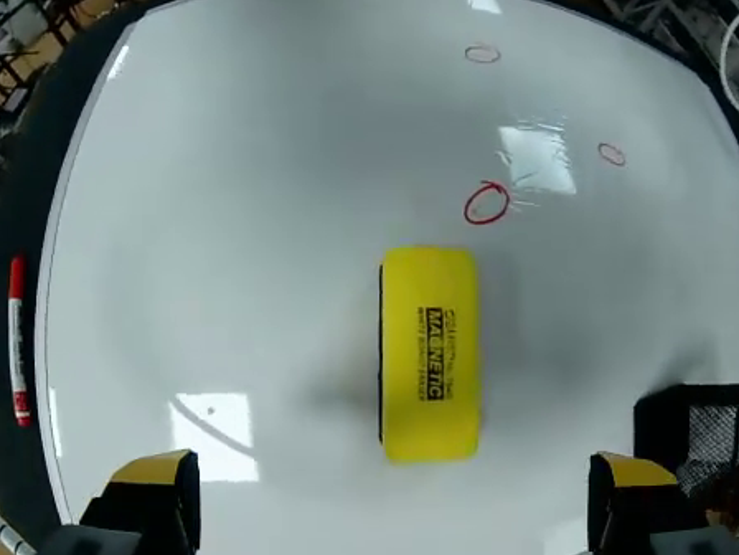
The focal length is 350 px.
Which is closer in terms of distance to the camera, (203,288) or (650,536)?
(650,536)

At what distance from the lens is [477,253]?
0.21 meters

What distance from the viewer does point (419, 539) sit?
16.2 cm

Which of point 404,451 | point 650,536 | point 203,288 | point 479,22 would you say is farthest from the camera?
point 479,22

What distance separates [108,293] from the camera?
0.617 feet

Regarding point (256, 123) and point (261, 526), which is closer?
point (261, 526)

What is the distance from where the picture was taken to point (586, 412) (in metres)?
0.18

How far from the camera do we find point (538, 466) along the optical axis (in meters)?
0.17

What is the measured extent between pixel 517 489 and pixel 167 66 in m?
0.44

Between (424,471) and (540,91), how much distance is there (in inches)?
12.20

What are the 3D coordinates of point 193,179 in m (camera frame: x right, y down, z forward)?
(-0.120, -0.069, 0.210)

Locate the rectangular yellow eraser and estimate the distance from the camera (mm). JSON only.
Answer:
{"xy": [431, 352], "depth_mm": 164}

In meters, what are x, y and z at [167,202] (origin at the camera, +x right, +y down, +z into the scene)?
(-0.138, -0.053, 0.205)

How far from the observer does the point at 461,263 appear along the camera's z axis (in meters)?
0.18

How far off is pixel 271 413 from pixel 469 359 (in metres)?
0.11

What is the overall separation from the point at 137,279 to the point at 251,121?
13.3 centimetres

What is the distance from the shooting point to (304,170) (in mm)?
214

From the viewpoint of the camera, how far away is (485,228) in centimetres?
21.1
